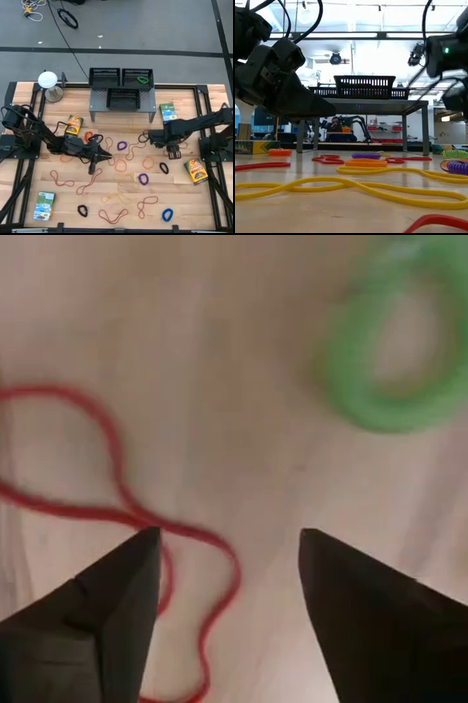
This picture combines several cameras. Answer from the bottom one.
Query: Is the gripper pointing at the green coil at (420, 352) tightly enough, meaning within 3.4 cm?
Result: no
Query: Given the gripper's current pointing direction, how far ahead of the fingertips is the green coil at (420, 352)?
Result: 0.6 in
